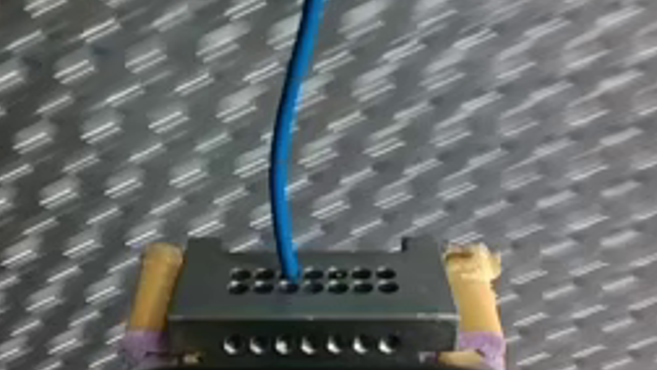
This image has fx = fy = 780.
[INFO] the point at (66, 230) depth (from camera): 9.5 in.
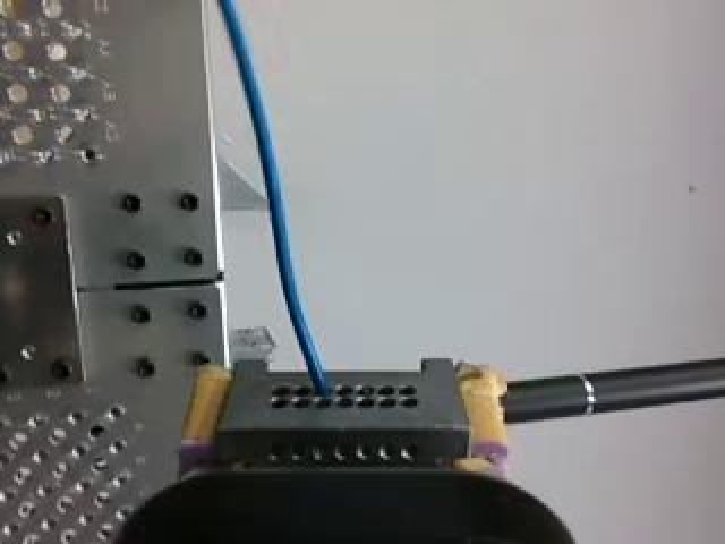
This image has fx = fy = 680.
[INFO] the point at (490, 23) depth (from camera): 42.0 in.
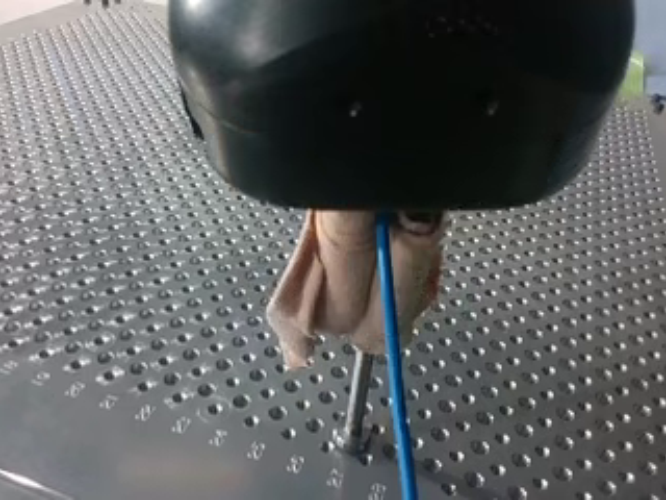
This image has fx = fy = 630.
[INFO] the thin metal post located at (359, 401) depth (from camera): 11.3 in.
